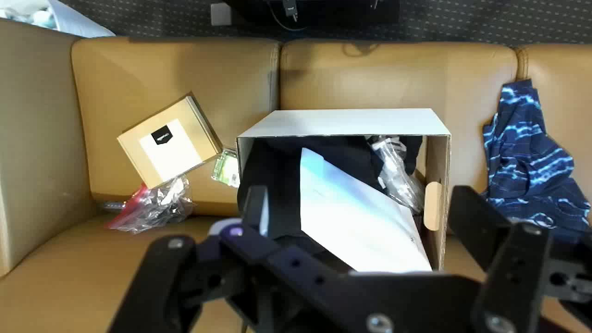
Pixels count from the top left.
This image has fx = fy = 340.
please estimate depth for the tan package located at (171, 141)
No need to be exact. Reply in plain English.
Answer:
Its depth is about 35 inches.
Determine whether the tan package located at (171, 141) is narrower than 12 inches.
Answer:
Yes
